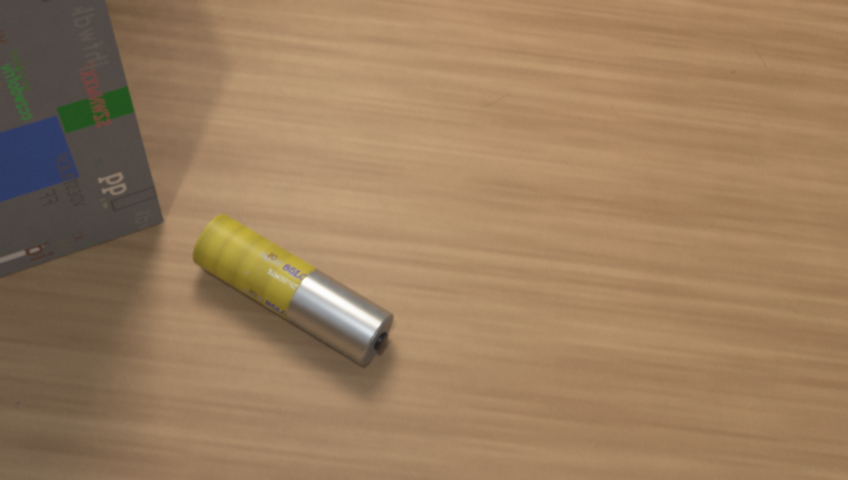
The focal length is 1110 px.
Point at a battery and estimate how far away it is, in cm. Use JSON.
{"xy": [293, 288], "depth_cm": 26.2}
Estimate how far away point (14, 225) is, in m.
0.258
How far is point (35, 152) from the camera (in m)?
0.239
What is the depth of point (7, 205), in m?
0.250
